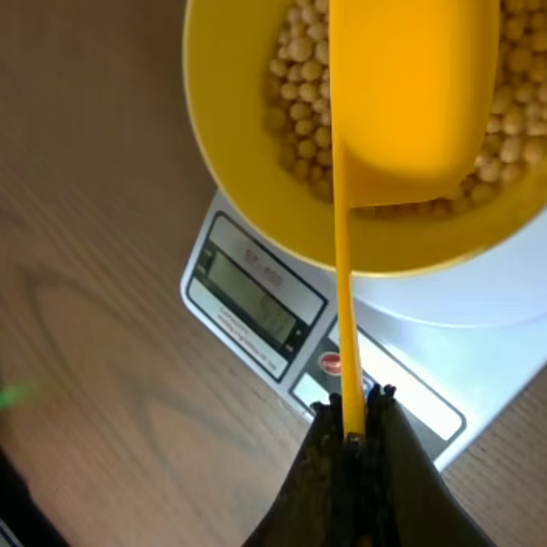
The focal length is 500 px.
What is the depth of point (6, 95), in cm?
31.5
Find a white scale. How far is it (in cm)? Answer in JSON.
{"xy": [465, 327], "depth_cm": 17.5}
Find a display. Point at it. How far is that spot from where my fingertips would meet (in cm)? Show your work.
Where the fingertips would meet: pixel (344, 450), depth ~ 9.5 cm
Display: pixel (228, 276), depth ~ 23.8 cm
Ahead = object depth - fingertip depth = 23.8 - 9.5 = 14.3 cm
Right of the fingertips ~ -5.5 cm
Down from the fingertips ~ -3.0 cm
Distance = sqrt(ahead**2 + right**2 + down**2) = sqrt(14.3**2 + (-5.5)**2 + (-3.0)**2) = 15.6 cm
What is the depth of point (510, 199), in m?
0.132
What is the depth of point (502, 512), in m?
0.218
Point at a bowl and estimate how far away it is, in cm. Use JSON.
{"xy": [409, 245], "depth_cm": 13.5}
